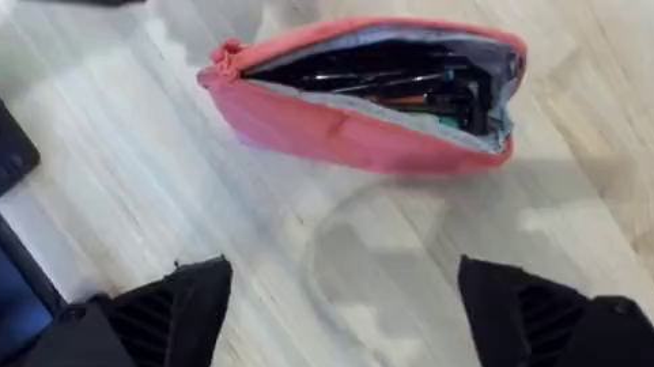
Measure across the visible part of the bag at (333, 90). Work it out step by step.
Physical span ≈ 21.7 cm
Edges: (199, 83), (508, 101)
Apparent span = √((508 − 199)² + (101 − 83)²) = 310 px
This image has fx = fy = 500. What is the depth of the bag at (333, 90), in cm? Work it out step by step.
Depth = focal length × physical span / apparent span = 500 × 21.7 / 310 = 35.0 cm
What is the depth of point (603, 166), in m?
0.385
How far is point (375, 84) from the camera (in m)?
0.363
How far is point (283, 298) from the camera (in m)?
0.443
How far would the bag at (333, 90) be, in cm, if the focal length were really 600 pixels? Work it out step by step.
Depth = focal length × physical span / apparent span = 600 × 21.7 / 310 = 42.0 cm
